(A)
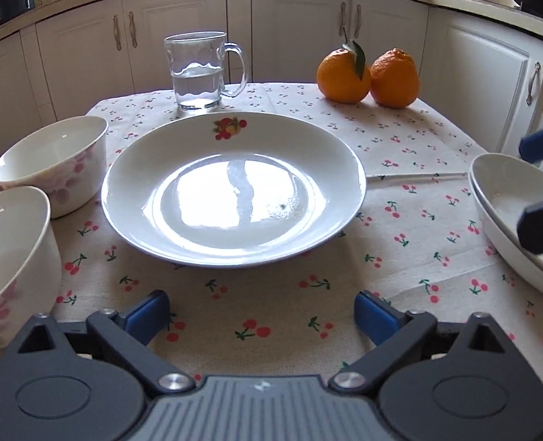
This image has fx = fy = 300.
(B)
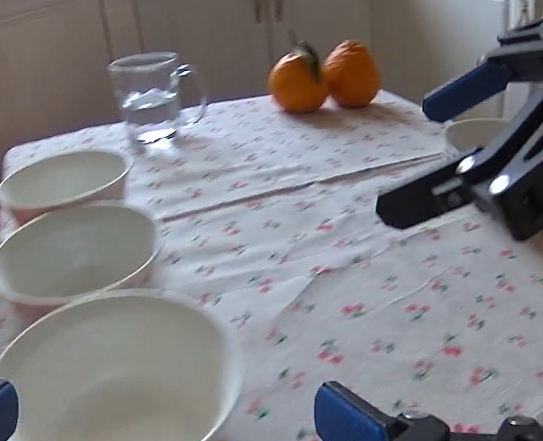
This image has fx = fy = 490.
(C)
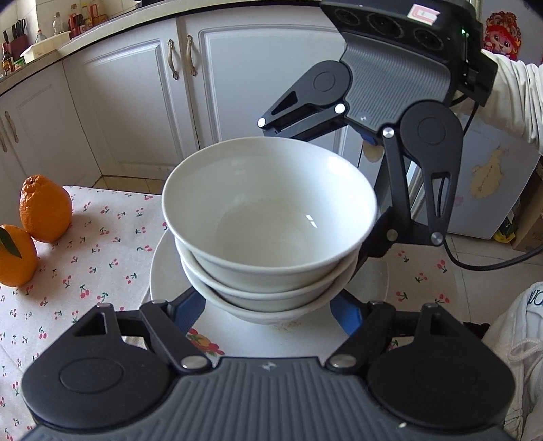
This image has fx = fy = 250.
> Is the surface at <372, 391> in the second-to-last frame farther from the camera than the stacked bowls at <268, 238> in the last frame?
Yes
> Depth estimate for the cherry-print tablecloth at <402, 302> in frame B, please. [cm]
30.8
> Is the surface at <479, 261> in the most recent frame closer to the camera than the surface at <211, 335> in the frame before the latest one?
No
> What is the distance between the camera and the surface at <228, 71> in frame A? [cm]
101.2
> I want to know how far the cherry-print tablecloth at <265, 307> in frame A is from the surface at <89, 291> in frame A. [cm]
10.7
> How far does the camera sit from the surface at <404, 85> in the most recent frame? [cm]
12.5
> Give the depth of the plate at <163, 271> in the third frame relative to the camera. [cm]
18.4
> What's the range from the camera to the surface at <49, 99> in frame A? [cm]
88.5
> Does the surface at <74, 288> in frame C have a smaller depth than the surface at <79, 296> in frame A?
No
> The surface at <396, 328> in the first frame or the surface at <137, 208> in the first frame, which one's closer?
surface at <396, 328> in the first frame
